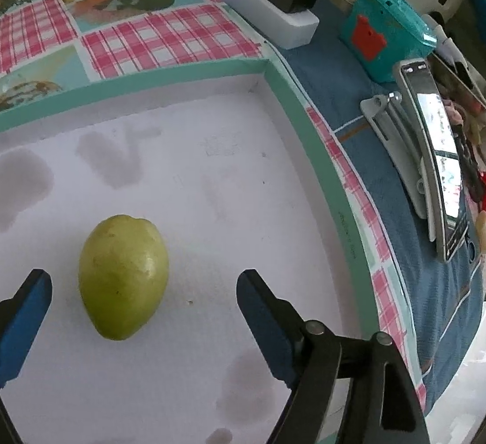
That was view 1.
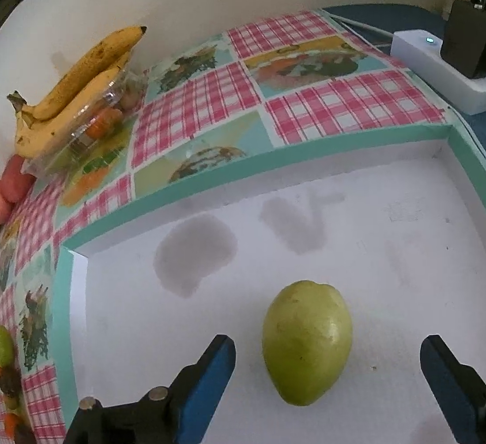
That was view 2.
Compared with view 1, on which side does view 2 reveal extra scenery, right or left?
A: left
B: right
A
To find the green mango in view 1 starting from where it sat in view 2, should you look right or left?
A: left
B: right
A
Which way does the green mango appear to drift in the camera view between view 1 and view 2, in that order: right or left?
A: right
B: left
A
